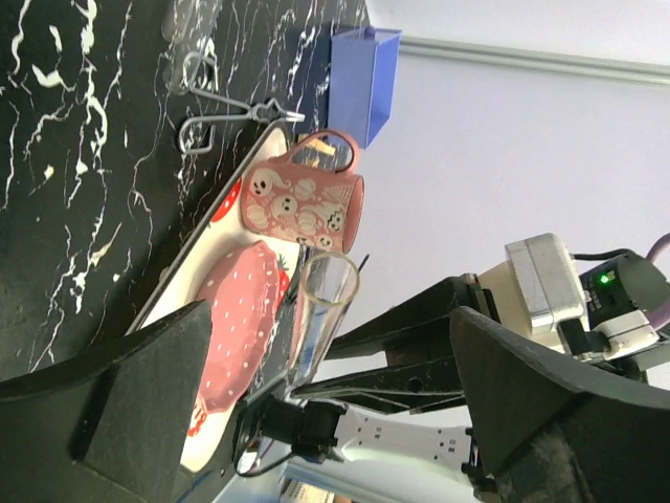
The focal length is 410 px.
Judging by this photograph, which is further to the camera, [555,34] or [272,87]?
[555,34]

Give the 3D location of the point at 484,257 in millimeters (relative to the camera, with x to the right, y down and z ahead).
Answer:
(323, 4, 892)

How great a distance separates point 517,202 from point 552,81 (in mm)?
269

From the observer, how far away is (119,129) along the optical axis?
260 millimetres

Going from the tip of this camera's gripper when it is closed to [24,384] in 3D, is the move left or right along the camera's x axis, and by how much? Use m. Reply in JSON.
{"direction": "left", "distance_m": 0.052}

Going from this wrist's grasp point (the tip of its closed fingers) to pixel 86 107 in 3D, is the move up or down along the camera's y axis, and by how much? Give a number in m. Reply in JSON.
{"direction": "up", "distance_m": 0.104}

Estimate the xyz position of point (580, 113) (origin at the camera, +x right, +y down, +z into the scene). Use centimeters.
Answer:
(51.6, -30.0, 85.4)

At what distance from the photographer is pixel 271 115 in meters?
0.48

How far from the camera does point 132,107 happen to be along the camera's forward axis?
0.27m

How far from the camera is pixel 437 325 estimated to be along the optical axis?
0.817 ft

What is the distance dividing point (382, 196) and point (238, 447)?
59.2cm

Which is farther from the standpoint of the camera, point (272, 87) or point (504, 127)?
point (504, 127)

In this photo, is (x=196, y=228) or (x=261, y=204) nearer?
(x=196, y=228)

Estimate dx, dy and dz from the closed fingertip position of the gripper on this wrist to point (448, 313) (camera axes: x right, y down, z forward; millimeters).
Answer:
(66, 14, 86)

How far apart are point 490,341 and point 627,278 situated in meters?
0.18

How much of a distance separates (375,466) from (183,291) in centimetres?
74.3

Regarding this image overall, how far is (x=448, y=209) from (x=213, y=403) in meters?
0.66

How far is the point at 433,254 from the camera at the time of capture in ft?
2.99

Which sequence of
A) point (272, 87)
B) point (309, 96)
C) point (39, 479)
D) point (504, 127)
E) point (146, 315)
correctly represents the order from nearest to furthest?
1. point (39, 479)
2. point (146, 315)
3. point (272, 87)
4. point (309, 96)
5. point (504, 127)

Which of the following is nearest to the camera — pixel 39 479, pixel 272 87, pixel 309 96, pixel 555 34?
pixel 39 479

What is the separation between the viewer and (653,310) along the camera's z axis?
22.2 centimetres

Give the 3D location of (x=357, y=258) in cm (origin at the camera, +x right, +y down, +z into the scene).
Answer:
(4.8, 0.7, 94.2)

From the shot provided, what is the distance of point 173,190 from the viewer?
1.079 ft

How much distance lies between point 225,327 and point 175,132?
0.724ft

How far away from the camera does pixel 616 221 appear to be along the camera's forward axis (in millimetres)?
842

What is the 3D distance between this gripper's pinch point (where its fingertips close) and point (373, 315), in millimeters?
799

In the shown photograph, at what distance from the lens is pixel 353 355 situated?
28.0 centimetres
